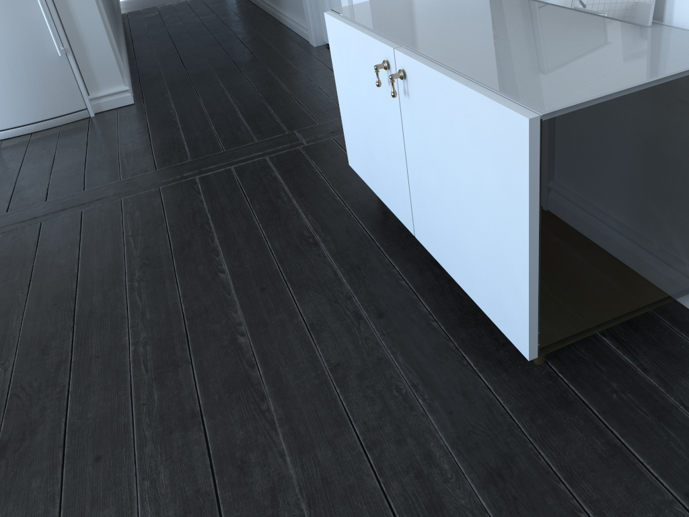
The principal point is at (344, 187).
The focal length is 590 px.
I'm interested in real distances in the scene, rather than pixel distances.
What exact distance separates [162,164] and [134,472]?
1797 millimetres

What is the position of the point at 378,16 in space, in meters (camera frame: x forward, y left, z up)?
(5.10, -0.29, 1.47)

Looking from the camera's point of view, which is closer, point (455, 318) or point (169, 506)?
point (169, 506)

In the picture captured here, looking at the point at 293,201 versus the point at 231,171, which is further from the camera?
the point at 231,171

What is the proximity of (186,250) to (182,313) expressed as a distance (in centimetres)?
36

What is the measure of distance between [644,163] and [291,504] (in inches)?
346

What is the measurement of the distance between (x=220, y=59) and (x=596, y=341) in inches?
144

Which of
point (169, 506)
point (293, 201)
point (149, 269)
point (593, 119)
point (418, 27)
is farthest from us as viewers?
point (593, 119)

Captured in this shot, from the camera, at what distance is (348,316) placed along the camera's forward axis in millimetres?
1781

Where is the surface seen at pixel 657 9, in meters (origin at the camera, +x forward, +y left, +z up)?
(1.43, -0.76, 0.43)

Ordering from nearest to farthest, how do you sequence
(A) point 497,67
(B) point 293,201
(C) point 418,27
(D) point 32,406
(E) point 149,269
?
(D) point 32,406
(E) point 149,269
(B) point 293,201
(C) point 418,27
(A) point 497,67

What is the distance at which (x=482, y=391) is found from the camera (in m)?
1.47

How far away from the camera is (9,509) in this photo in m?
1.38

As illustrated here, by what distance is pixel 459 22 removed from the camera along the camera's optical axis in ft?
19.8

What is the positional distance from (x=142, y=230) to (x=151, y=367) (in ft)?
2.71

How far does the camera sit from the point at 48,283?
2.19 metres

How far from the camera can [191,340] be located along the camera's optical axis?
1.79 m

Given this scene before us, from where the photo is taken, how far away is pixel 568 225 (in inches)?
349

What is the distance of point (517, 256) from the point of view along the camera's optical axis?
1277 mm

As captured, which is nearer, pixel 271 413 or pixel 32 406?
pixel 271 413

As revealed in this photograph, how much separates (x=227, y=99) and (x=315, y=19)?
109cm

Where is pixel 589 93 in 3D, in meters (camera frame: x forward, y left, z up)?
(8.00, -3.30, 1.27)

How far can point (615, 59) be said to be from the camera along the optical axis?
7411 mm
